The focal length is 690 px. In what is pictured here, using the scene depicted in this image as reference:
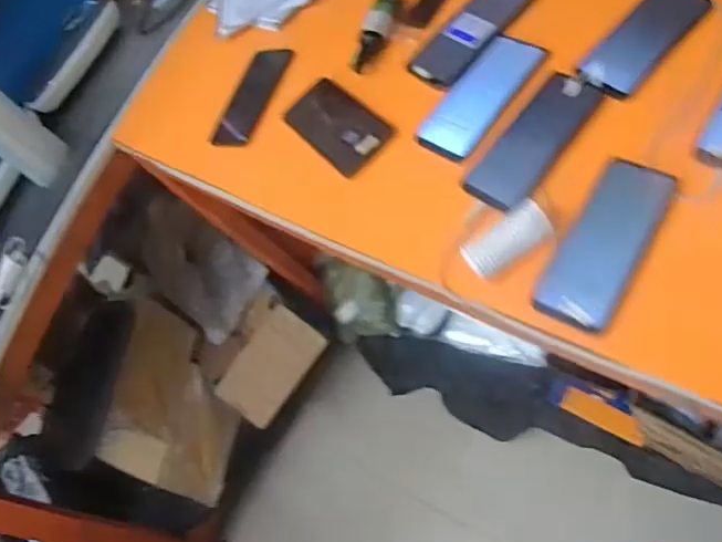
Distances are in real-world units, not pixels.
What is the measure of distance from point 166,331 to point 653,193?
1.120 m

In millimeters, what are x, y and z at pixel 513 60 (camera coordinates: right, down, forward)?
(163, -235, 724)

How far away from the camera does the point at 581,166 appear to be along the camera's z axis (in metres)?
0.630

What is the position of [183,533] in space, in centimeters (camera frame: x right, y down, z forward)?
(-45.2, 60.7, 151.4)

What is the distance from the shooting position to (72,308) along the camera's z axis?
1457 mm

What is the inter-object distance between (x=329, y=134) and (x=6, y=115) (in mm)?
822

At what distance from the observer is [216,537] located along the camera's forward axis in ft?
5.239

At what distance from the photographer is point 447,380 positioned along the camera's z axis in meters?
1.349

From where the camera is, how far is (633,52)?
2.113 ft

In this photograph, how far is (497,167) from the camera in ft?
2.203

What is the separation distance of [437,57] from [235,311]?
0.879 meters

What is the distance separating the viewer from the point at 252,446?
5.124 feet

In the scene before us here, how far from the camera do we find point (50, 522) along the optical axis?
1.383 m

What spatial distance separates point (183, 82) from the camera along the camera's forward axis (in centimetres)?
105.5

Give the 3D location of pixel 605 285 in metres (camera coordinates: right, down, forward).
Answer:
(0.209, 0.013, 0.562)

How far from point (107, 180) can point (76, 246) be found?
4.93 inches
